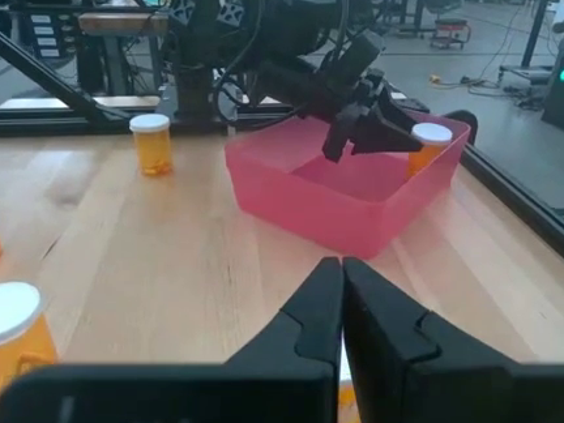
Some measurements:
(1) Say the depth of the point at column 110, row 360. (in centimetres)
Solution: around 29 centimetres
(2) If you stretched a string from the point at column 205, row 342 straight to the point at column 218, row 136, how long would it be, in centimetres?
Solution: around 42 centimetres
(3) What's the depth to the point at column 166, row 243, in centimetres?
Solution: around 42 centimetres
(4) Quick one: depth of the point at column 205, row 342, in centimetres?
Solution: around 31 centimetres
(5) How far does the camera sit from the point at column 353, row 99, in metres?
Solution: around 0.46 metres
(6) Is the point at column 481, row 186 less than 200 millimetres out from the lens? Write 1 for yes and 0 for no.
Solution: 0
